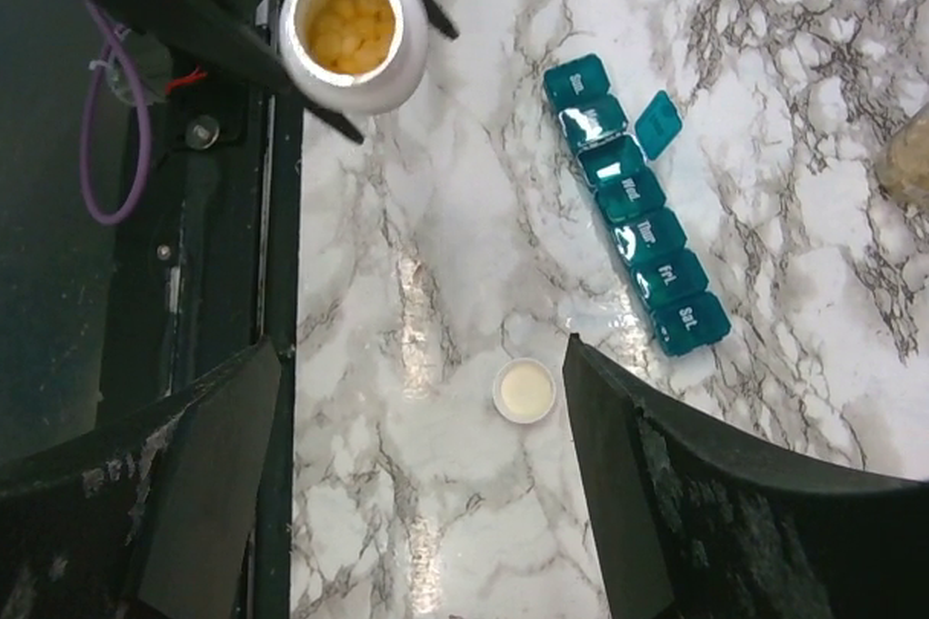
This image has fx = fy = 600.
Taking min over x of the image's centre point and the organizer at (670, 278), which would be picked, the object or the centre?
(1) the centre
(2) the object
1
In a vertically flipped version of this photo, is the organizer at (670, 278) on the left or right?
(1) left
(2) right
2
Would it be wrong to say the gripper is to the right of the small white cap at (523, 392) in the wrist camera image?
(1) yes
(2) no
1
